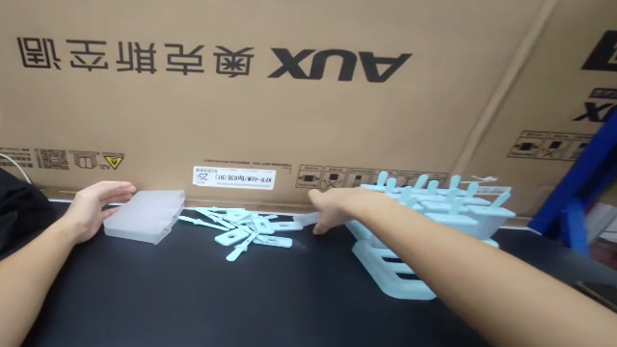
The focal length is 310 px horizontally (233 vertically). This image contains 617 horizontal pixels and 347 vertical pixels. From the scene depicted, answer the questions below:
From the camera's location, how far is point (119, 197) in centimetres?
45.1

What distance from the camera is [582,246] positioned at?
66.6cm

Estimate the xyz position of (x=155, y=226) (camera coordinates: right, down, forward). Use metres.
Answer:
(-0.205, 0.096, 0.375)

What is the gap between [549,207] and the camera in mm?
685

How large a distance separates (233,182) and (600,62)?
551mm

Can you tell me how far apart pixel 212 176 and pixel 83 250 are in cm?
25.8

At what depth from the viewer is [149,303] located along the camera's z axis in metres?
0.270

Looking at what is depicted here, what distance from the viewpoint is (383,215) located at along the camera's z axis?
0.345 m

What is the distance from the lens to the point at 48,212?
15.39 inches

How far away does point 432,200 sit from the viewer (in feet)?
1.733

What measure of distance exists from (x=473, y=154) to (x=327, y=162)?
9.16 inches

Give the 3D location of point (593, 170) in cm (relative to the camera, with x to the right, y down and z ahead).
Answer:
(43.3, 0.2, 65.5)

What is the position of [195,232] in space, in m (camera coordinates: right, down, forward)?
(-0.170, 0.119, 0.437)

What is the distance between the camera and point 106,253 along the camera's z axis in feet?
1.088

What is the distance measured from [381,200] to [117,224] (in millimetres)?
341

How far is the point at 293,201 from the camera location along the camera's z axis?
0.571m
